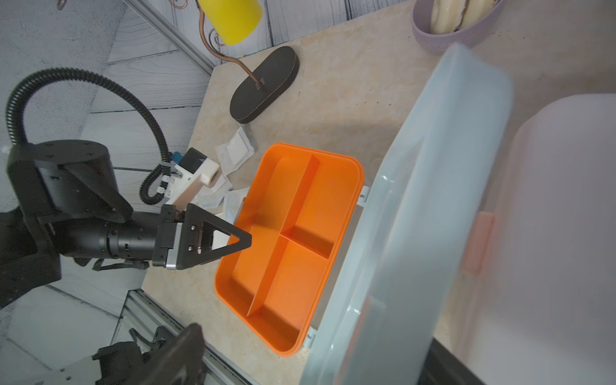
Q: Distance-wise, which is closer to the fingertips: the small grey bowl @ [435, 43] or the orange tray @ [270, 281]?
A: orange tray
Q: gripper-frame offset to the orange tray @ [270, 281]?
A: left 1.9 inches, down 5.3 inches and forward 6.1 inches
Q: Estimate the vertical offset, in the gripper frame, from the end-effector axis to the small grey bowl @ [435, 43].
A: up 5.5 inches
